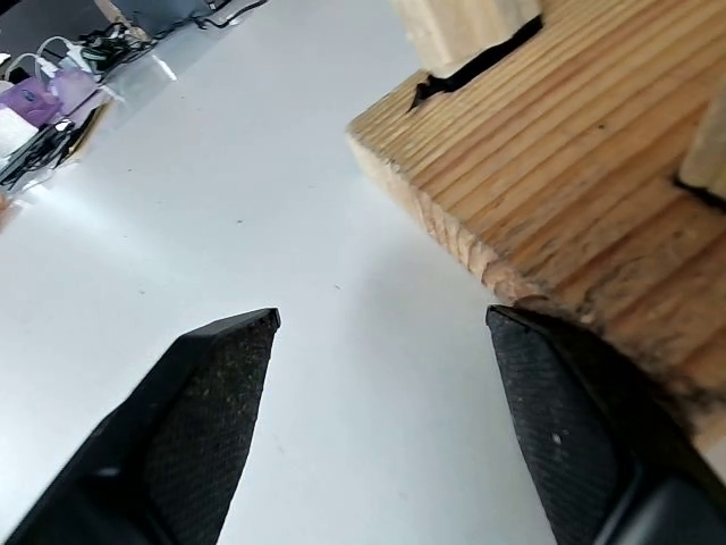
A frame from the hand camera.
far object the surface at (408, 333) vs the surface at (320, 276): surface at (320, 276)
far object the surface at (526, 182) vs the surface at (587, 312): surface at (526, 182)
far object the surface at (225, 399) vs the surface at (531, 177): surface at (531, 177)
the surface at (464, 182) depth (from camera) (m): 0.109
